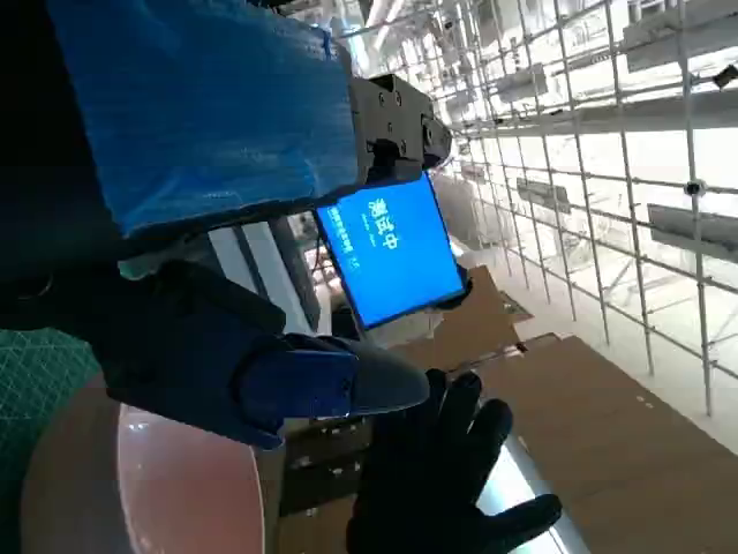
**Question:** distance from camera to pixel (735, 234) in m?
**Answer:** 2.95 m

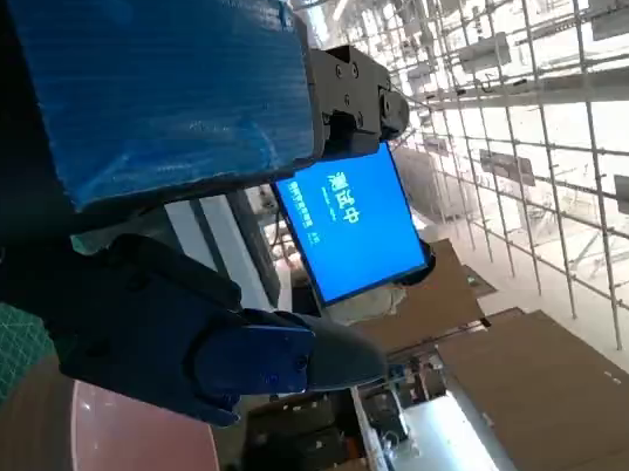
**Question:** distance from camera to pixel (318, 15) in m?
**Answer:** 5.48 m

